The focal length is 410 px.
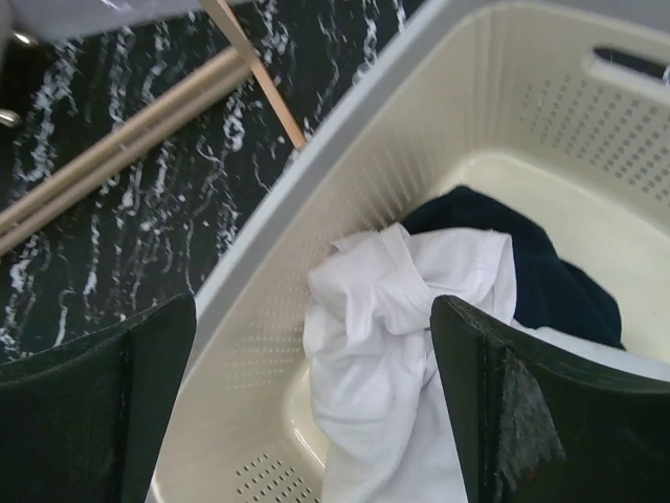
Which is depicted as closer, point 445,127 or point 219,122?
point 445,127

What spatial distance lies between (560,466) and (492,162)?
343 millimetres

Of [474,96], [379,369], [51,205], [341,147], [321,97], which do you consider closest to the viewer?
[341,147]

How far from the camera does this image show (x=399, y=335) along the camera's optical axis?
0.257 metres

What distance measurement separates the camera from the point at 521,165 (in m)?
0.362

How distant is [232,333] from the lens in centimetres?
25.3

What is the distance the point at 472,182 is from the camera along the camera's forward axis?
37.2 cm

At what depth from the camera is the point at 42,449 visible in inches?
2.58

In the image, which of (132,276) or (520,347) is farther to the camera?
(132,276)

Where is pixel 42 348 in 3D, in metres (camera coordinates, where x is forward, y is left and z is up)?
(0.497, 0.358, -0.113)

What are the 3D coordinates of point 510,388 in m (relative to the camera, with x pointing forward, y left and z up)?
(0.083, -0.035, -0.027)

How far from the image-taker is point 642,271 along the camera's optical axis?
1.046 feet

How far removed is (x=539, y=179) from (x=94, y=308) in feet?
1.633

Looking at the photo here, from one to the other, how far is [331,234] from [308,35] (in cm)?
30.6

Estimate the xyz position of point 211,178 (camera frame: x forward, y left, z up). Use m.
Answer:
(0.470, 0.141, 0.088)

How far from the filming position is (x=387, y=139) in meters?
0.259

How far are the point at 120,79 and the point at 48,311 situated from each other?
31.6 centimetres

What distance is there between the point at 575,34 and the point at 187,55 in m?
0.455

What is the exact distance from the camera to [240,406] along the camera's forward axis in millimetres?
306

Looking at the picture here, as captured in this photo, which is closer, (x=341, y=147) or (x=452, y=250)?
(x=341, y=147)

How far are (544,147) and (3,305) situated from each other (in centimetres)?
65.3

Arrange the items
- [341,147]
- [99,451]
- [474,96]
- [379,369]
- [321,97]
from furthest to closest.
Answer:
[321,97] > [474,96] > [379,369] > [341,147] > [99,451]

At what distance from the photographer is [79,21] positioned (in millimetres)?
578
